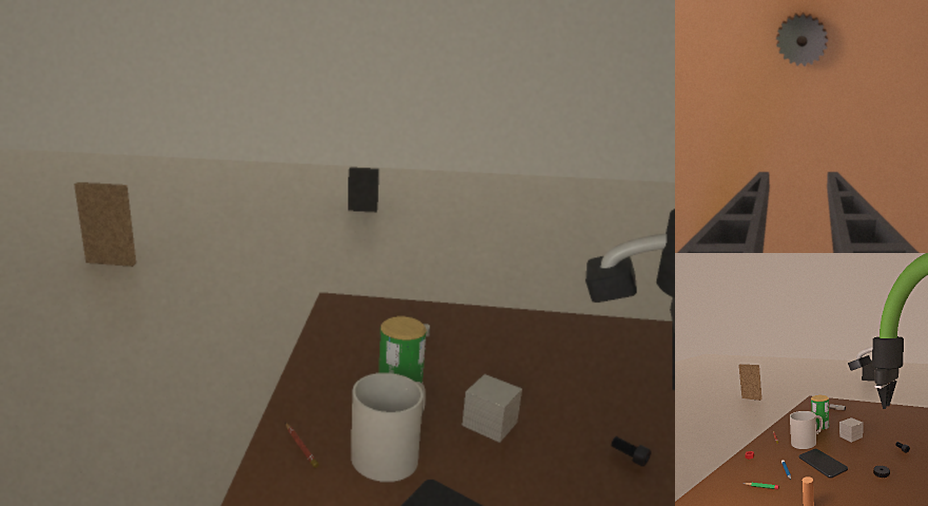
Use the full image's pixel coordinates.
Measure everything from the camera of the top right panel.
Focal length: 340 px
From the viewpoint of this photo, the gear at 797,30 is 11.1 in away.
To center the gear at 797,30 on the tool axis, the gripper moves 0.0 in left and 0.7 in up.
